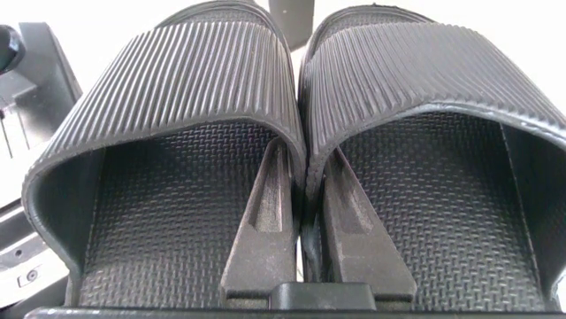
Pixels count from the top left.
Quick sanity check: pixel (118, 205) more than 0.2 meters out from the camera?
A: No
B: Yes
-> A
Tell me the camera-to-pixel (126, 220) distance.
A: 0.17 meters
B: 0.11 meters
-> B
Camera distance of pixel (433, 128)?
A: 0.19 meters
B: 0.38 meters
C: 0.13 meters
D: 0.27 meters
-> C
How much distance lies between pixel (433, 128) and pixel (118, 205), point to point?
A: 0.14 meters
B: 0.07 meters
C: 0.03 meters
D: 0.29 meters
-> A
